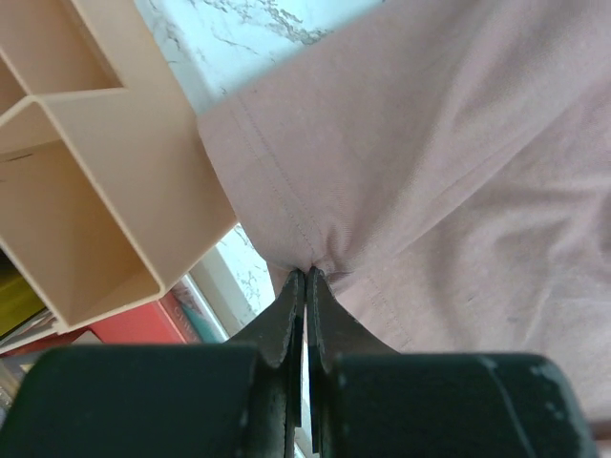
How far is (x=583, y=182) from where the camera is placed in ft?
0.574

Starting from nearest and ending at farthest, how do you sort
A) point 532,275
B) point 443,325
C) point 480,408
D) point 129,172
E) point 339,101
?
point 480,408 < point 129,172 < point 339,101 < point 532,275 < point 443,325

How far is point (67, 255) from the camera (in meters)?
0.177

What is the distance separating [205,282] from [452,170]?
17.1 cm

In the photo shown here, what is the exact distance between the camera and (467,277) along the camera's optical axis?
208mm

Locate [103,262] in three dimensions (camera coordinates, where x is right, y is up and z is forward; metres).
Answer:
(-0.107, -0.017, 0.192)

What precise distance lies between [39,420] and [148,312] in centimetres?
19.6

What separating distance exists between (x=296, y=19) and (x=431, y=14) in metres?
0.062

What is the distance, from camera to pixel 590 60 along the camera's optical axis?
152 mm

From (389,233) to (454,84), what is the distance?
70 mm

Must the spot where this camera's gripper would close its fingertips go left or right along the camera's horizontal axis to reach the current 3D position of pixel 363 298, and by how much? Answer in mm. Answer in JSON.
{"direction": "right", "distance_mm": 34}

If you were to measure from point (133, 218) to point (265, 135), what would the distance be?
0.071m

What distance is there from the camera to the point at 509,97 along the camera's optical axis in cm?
16.0

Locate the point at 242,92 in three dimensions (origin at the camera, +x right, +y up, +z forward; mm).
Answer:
(-33, 67, 180)

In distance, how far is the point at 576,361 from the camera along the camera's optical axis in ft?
0.703

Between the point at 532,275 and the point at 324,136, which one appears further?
the point at 532,275

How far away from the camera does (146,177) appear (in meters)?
0.155

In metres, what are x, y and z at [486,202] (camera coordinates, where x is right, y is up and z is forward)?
(0.088, 0.014, 0.188)

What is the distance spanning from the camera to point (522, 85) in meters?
0.157

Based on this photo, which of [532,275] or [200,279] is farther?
[200,279]

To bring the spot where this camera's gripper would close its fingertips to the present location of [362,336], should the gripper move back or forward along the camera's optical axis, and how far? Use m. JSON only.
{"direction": "back", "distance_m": 0.068}

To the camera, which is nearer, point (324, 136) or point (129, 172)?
point (129, 172)

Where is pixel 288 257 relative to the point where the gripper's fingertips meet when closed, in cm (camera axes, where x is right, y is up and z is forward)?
(-0.8, 0.7, 0.8)

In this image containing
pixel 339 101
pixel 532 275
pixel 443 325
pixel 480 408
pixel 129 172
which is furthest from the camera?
pixel 443 325

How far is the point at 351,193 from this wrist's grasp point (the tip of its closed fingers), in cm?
4.7

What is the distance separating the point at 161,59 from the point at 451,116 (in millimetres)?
148

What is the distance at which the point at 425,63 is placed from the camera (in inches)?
6.50
